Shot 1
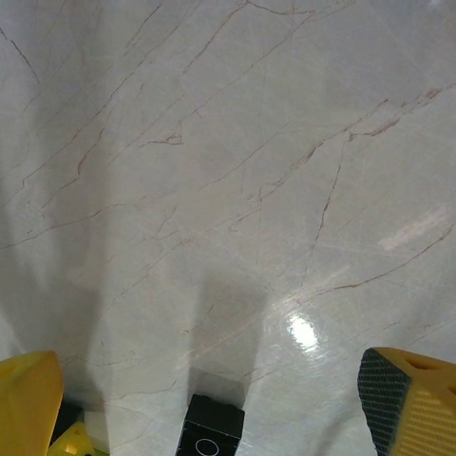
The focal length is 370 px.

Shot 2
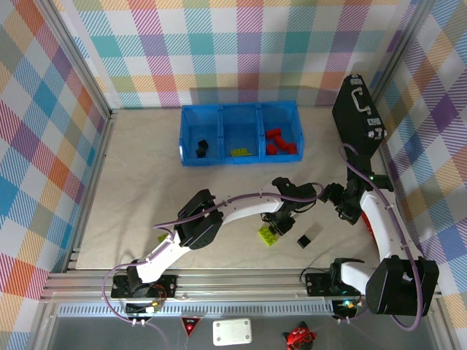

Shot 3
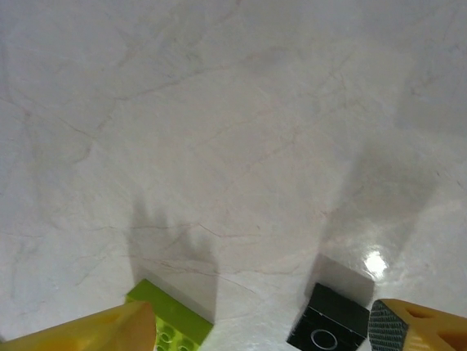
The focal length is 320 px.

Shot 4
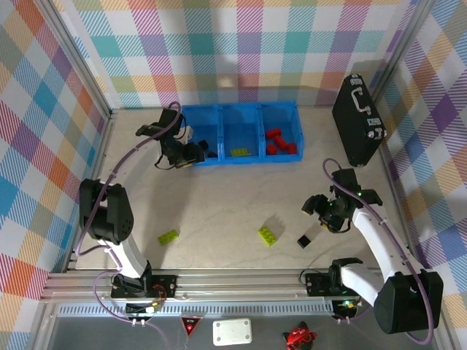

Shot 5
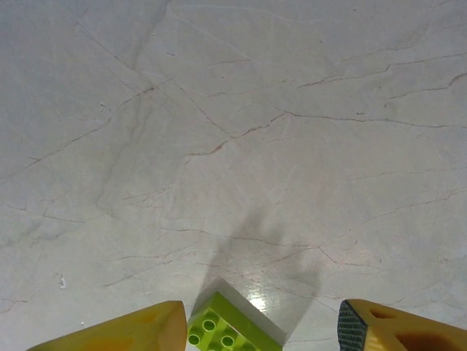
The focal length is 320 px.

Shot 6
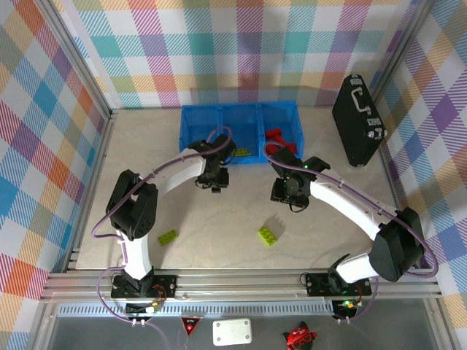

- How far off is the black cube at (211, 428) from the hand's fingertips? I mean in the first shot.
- Approx. 129 mm
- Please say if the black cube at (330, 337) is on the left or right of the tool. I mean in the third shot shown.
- Right
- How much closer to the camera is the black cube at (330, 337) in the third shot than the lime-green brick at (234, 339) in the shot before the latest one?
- 45 mm
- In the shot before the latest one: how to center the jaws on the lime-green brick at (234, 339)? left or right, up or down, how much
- Left: 17 mm; down: 101 mm
